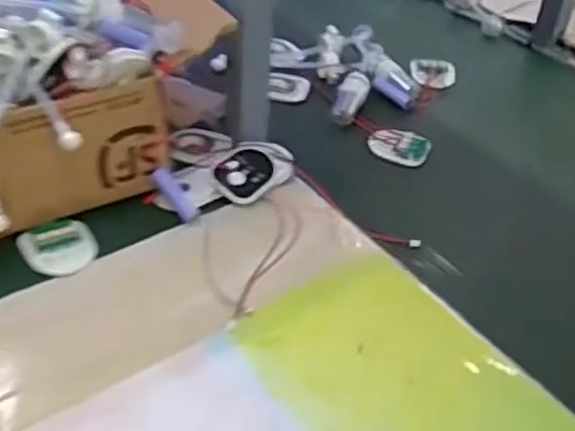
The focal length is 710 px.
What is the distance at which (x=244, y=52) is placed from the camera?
1.933 feet

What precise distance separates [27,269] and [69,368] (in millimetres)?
104

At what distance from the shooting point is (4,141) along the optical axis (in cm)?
50.0

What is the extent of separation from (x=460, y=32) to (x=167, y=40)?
534 millimetres

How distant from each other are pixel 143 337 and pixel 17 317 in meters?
0.085

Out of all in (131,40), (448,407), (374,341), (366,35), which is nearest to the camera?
(448,407)

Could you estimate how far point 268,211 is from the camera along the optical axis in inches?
22.93

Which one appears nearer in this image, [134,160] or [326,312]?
[326,312]

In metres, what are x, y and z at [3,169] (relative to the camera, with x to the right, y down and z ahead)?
(-0.203, -0.033, 0.508)

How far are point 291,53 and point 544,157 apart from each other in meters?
0.311

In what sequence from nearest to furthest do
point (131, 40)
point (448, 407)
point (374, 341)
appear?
1. point (448, 407)
2. point (374, 341)
3. point (131, 40)

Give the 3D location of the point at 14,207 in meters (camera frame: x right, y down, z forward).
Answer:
(-0.206, -0.006, 0.536)

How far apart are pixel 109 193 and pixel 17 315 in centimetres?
13.9

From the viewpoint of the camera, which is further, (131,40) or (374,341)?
(131,40)

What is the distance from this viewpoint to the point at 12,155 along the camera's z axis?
511 mm

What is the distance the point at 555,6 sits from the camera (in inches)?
33.58

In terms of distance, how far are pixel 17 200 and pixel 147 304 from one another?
0.131 meters

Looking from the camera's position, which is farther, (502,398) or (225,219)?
(225,219)

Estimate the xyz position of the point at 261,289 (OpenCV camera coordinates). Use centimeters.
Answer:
(-2.0, 5.5, 52.9)

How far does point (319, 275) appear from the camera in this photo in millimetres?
550

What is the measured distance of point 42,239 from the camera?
21.46 inches

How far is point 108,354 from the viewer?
1.572 ft

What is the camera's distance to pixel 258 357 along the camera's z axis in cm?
47.4
